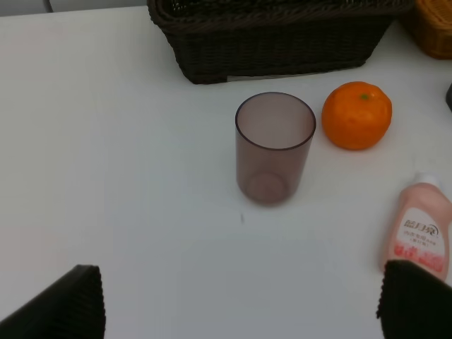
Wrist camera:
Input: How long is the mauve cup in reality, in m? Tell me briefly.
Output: I'd put the mauve cup at 0.109 m.
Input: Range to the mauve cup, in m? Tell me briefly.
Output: Roughly 0.402 m from the viewpoint.
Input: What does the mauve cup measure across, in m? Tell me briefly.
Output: Probably around 0.064 m.
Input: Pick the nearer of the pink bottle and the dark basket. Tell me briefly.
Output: The closer one is the pink bottle.
